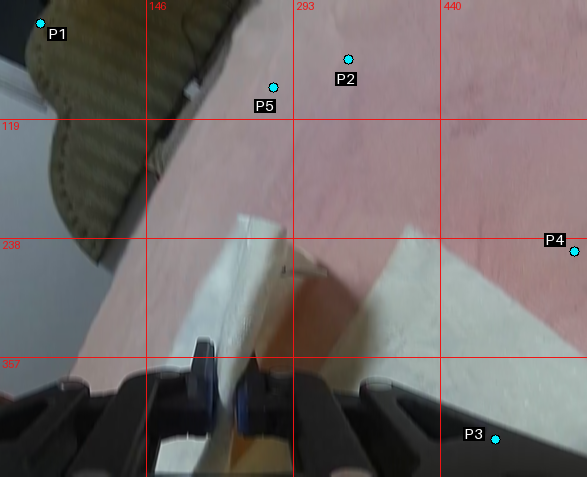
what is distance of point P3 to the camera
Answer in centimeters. 6.7 cm.
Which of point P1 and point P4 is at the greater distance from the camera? Point P1.
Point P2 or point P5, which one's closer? Point P2.
